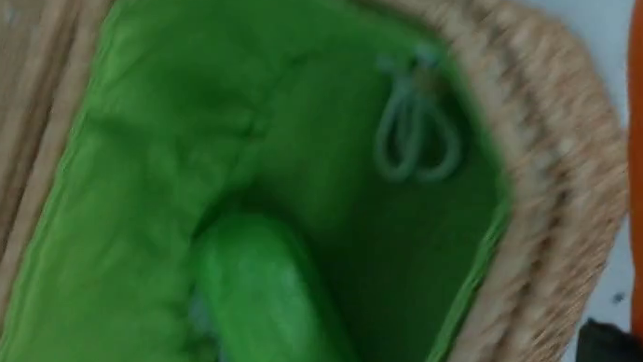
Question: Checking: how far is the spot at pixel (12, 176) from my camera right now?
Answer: about 0.332 m

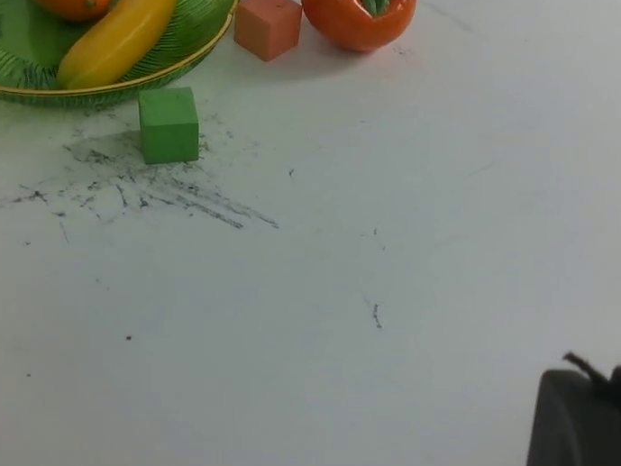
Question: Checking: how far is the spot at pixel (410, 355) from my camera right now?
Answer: about 0.458 m

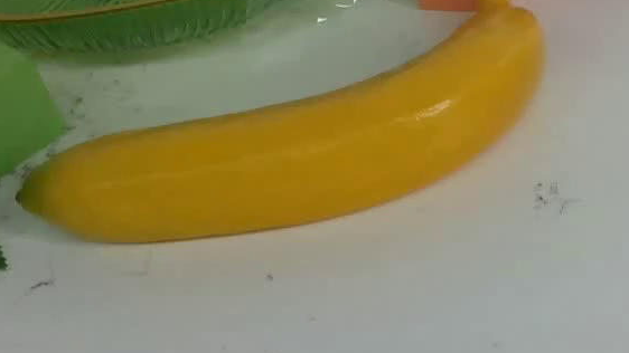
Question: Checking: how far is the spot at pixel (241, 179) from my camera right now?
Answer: about 0.308 m

